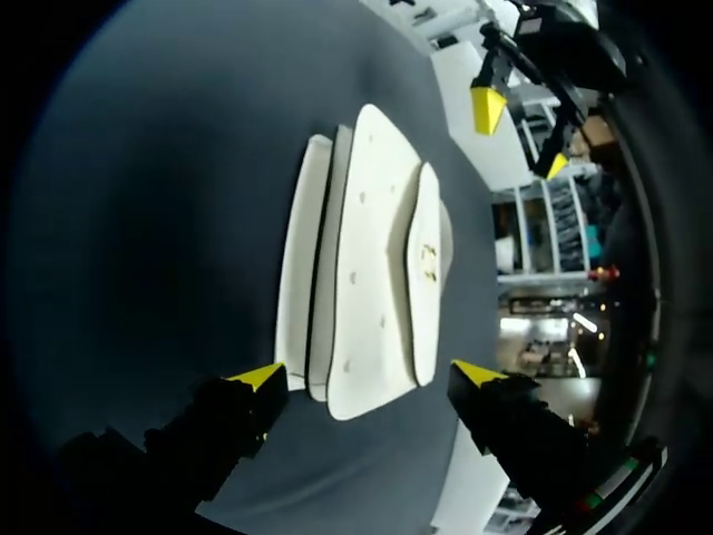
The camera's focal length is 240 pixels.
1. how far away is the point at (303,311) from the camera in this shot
15.5 cm
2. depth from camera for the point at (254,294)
13.7 cm
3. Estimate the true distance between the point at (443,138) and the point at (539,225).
260.1 cm
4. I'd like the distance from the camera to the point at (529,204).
229.9 cm
